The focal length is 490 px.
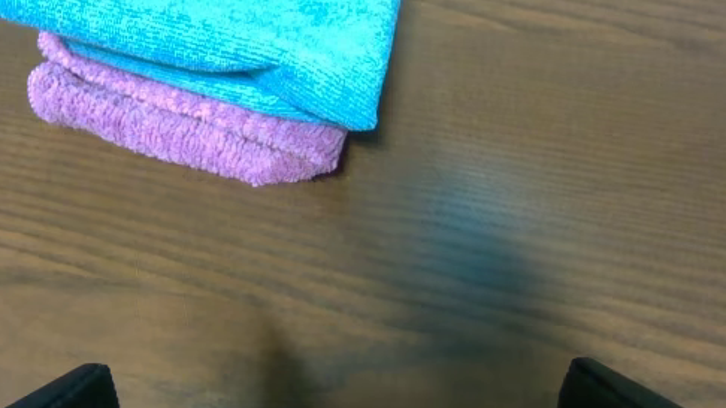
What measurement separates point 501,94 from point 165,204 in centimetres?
17.4

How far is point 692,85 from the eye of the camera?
26.2 cm

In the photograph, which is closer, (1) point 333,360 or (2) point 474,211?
(1) point 333,360

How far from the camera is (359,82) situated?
190 millimetres

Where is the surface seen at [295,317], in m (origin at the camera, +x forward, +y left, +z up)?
(0.189, 0.027, -0.045)

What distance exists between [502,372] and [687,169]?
0.447 ft

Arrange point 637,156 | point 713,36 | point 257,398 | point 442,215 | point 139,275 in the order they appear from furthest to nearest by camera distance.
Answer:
point 713,36 → point 637,156 → point 442,215 → point 139,275 → point 257,398

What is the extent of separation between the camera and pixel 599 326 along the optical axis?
0.635ft

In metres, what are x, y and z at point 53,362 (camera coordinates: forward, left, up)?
(0.175, 0.119, -0.061)

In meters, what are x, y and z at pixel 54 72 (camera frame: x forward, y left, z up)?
(0.212, 0.141, 0.060)

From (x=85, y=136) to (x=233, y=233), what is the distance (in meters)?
0.096

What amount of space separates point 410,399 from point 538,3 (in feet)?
0.778

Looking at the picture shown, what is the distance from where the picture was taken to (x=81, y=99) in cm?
21.0

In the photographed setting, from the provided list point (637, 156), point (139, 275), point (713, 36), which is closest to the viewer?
point (139, 275)

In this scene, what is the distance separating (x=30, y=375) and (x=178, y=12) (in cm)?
15.0

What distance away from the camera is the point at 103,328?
0.600 feet

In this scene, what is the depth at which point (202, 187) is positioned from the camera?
8.58 inches

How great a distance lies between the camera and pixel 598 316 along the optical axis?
0.642ft

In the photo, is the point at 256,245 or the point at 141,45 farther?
the point at 256,245

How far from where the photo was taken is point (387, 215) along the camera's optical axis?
8.45 inches

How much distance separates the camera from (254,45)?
18.3 cm

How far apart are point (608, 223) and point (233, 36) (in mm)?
175

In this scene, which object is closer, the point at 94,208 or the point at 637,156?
the point at 94,208
